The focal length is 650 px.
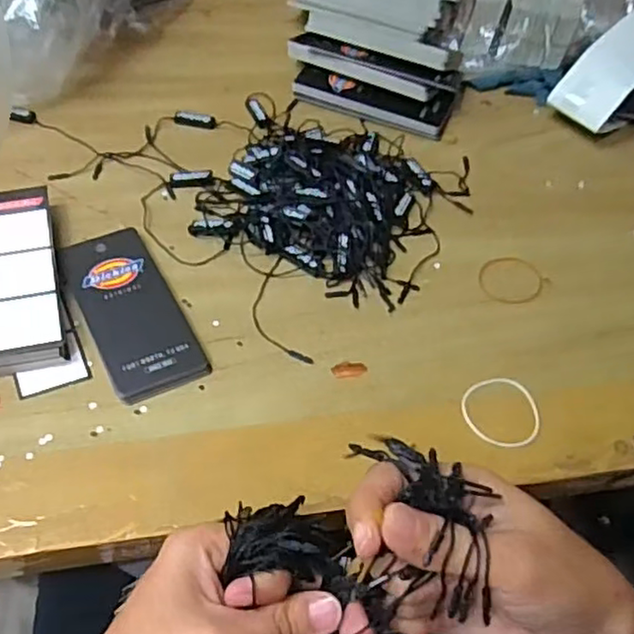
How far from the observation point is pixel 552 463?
333mm

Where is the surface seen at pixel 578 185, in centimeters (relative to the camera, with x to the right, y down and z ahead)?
(17.0, -8.3, 46.8)

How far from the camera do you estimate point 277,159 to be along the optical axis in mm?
428

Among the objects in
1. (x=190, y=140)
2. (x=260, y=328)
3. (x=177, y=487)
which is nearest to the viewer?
(x=177, y=487)

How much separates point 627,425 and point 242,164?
0.888ft

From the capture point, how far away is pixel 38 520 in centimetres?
27.7

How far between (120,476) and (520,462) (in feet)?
0.646

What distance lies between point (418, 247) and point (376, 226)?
0.029m

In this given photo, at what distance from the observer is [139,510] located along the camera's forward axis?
0.945ft

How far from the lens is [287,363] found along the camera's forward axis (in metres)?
0.349

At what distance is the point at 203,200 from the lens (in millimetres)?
417

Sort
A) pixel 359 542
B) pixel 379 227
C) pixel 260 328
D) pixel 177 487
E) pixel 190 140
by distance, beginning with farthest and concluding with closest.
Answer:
1. pixel 190 140
2. pixel 379 227
3. pixel 260 328
4. pixel 177 487
5. pixel 359 542

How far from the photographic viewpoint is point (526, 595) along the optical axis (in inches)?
8.58

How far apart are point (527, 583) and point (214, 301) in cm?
22.1

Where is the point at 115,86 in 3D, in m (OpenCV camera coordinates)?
(-0.148, -0.166, 0.486)

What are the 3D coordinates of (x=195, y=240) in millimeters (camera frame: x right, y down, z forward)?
(-74, -45, 396)

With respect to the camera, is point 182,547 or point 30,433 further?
point 30,433

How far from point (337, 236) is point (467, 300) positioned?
0.084 m

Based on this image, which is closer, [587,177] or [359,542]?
[359,542]

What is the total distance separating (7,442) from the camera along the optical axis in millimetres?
300

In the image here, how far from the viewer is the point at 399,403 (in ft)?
1.126

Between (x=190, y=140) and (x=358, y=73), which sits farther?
(x=358, y=73)

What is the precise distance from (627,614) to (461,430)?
0.123 metres
